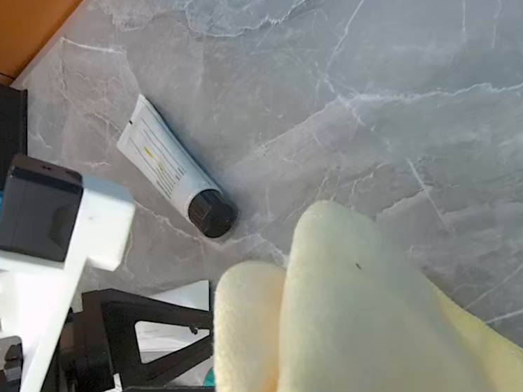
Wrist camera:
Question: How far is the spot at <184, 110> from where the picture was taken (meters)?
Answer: 0.417 meters

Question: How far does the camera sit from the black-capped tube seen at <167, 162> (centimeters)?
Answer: 37.9 centimeters

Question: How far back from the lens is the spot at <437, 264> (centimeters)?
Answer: 25.0 centimeters

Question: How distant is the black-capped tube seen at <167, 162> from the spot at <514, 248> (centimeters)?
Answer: 25.6 centimeters

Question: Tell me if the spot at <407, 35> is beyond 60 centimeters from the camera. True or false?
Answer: false

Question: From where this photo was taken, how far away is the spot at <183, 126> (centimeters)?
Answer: 41.3 centimeters

